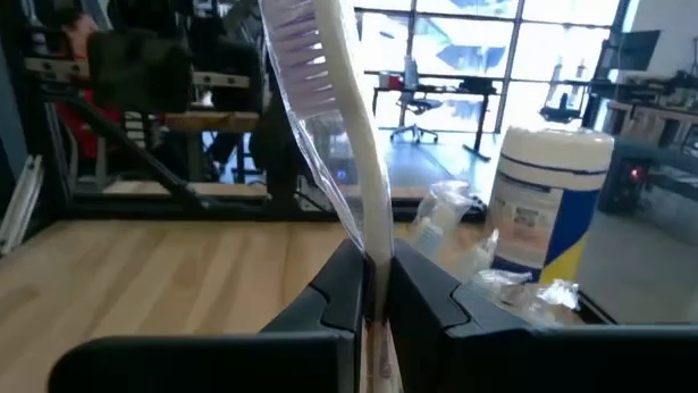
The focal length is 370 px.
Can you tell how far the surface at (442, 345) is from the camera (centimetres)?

6.1

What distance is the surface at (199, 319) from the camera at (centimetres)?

39.2

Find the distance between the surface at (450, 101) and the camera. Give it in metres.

3.878

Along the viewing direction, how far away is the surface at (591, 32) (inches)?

151.4

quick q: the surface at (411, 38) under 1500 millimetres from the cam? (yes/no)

no

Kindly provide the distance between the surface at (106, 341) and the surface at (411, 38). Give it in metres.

4.093

